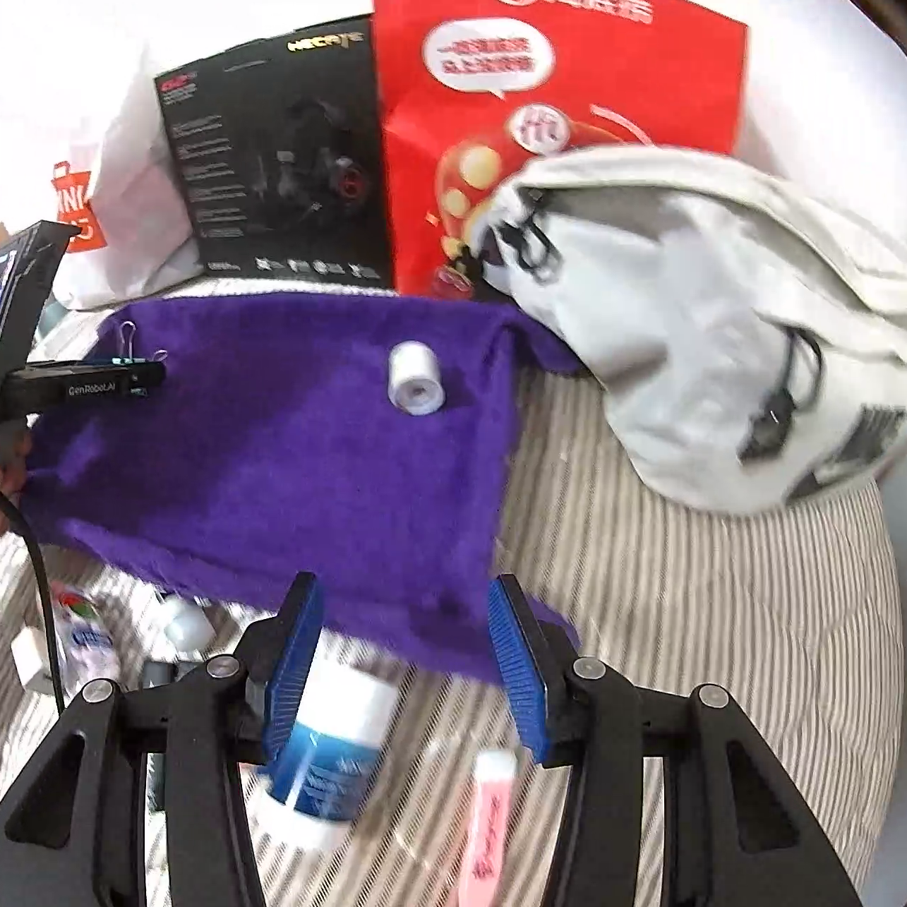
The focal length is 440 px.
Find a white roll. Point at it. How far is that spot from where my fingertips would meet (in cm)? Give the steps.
Where the fingertips would meet: at (410, 593), depth ≈ 12.9 cm
White roll: at (416, 378), depth ≈ 23.7 cm
Forward = object depth − fingertip depth = 23.7 − 12.9 = 10.8 cm
Right of the fingertips ≈ 0.4 cm
Down from the fingertips ≈ -8.9 cm
Distance = √(forward² + right² + down²) = √(10.8² + 0.4² + (-8.9)²) = 14.0 cm
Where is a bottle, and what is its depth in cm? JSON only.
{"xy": [334, 742], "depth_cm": 13.2}
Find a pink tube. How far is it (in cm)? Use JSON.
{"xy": [490, 826], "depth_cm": 12.6}
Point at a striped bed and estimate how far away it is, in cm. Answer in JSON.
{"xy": [680, 629], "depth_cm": 17.5}
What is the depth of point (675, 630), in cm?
17.6
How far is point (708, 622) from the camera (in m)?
0.17
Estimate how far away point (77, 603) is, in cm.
17.1
